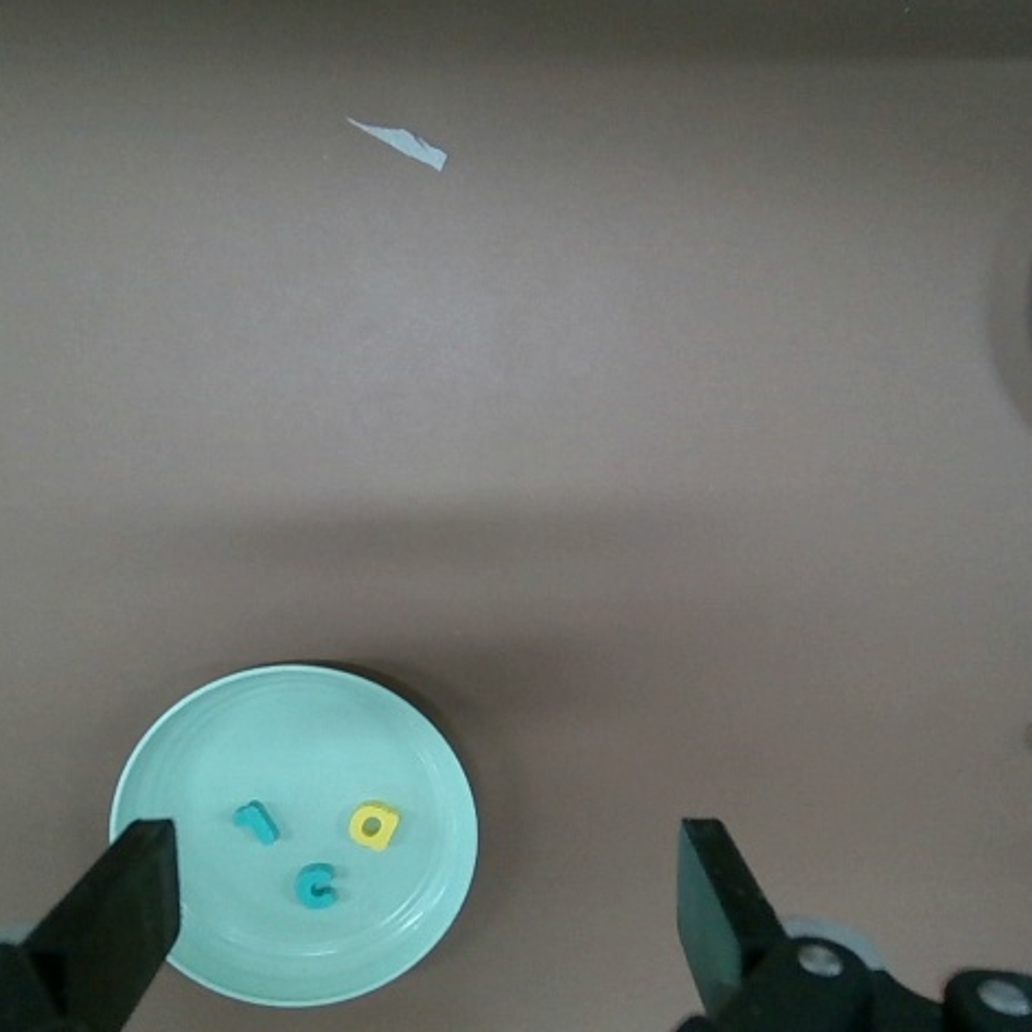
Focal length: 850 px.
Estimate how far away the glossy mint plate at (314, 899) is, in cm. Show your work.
Real size ≈ 19.2 cm
Opposite edges: (230, 678), (372, 989)
Size in pixels = sqrt((372 - 230)^2 + (989 - 678)^2) = 342 px
Distance = focal length * real size / size in pixels = 850 * 19.2 / 342 = 47.7 cm
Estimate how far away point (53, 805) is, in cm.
47.6
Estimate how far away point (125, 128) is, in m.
0.43
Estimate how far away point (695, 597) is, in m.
0.48
